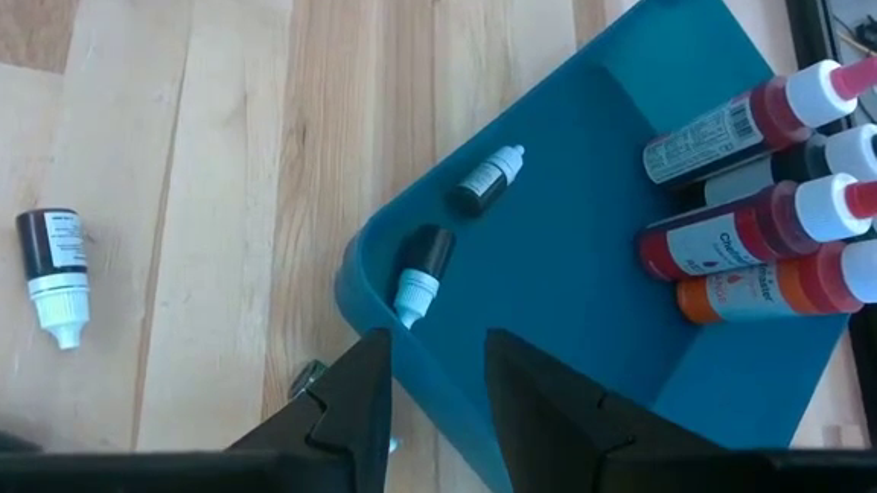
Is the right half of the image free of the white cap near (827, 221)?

no

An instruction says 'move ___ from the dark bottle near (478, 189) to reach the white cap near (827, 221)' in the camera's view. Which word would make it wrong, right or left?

left

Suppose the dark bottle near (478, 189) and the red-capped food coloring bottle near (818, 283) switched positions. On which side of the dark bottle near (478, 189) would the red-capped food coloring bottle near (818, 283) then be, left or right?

left

